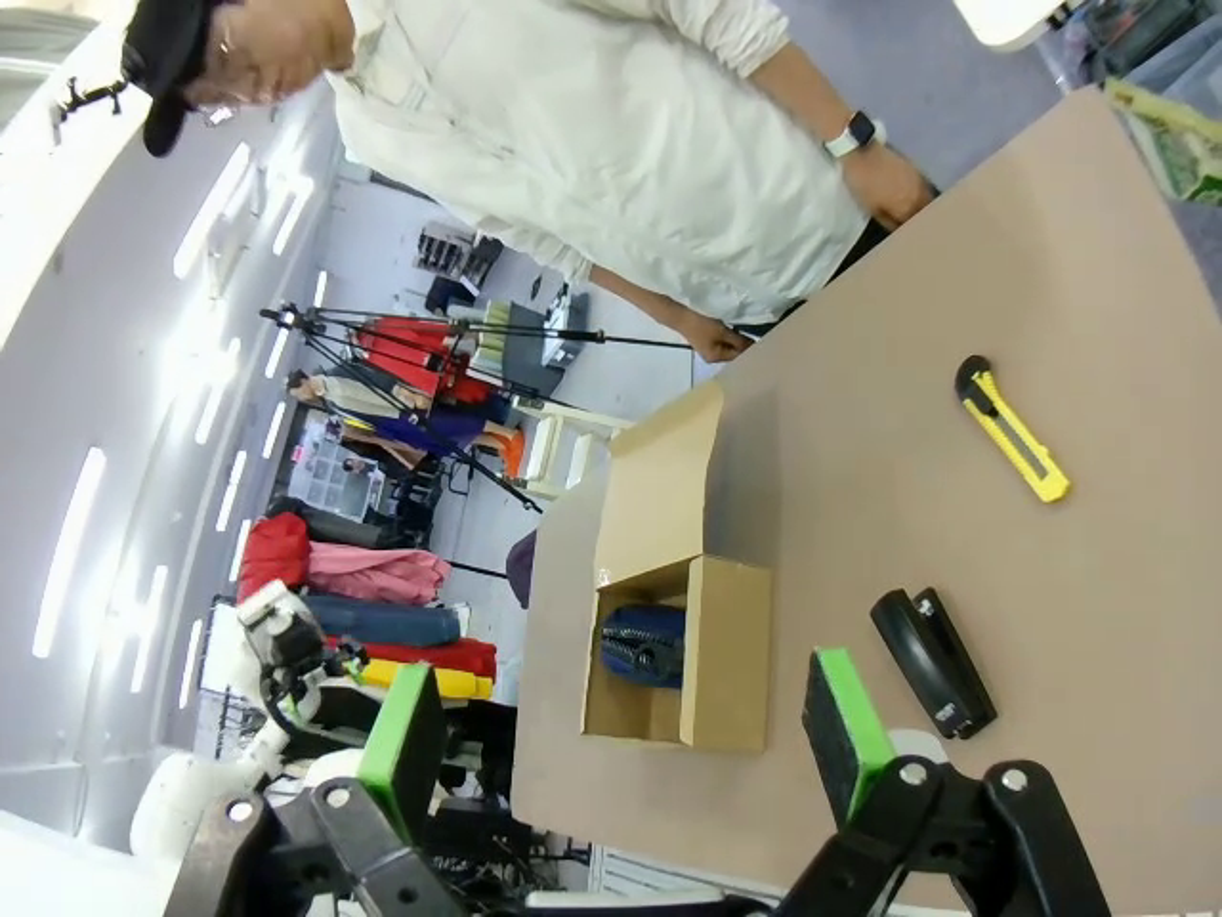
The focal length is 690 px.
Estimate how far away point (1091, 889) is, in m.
0.06
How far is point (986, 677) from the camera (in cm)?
42.2
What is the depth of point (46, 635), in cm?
250.5
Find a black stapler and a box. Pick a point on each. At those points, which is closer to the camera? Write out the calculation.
Black stapler: pixel (919, 631), depth ~ 44.4 cm
Box: pixel (652, 558), depth ~ 73.3 cm
Depths: 44.4 < 73.3
Closer to the camera: black stapler
